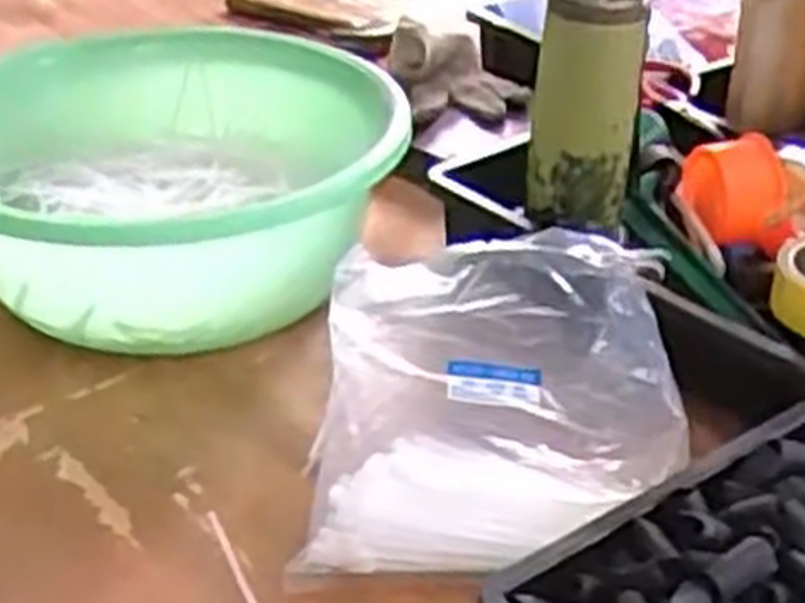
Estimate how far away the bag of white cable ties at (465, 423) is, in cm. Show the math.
Edge pixels: (312, 446), (689, 446)
Real size ~ 21.1 cm
Size in the image = 689 - 312 = 377 px
Focal length ~ 1240 px
Distance from the camera = focal length * real size / size in the image = 1240 * 21.1 / 377 = 69.4 cm
